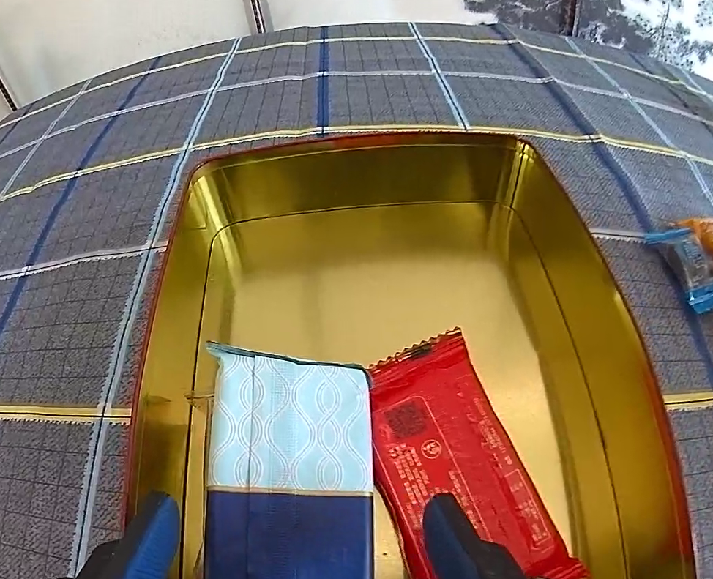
<question>Pixel [487, 196] and pixel [569, 263]: which of them is farther from the lens?</question>
<answer>Pixel [487, 196]</answer>
<question>distance from camera to pixel [244, 443], in millimetres?</question>
<answer>Approximately 133 millimetres</answer>
<question>Depth to pixel [445, 258], please. (Unit: millimetres)</question>
<answer>Approximately 232 millimetres</answer>
